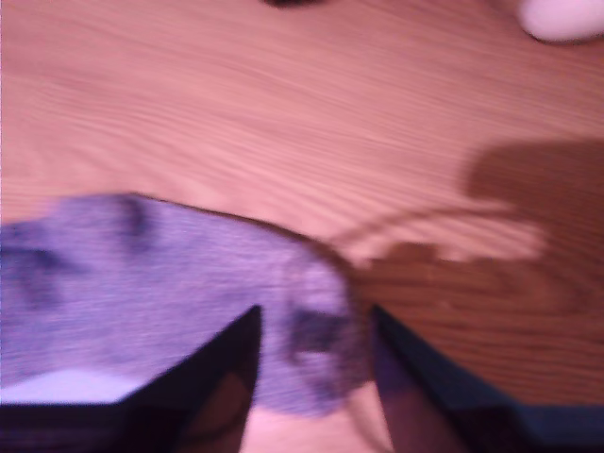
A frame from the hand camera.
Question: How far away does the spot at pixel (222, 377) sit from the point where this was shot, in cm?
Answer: 8.9 cm

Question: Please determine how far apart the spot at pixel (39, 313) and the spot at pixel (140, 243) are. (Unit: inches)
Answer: 2.6 in

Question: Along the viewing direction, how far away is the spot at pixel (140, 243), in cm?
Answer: 23.7 cm

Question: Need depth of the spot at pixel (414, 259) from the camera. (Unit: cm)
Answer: 21.1 cm

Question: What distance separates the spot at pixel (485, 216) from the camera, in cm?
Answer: 20.8 cm

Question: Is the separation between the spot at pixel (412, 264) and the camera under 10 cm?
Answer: No

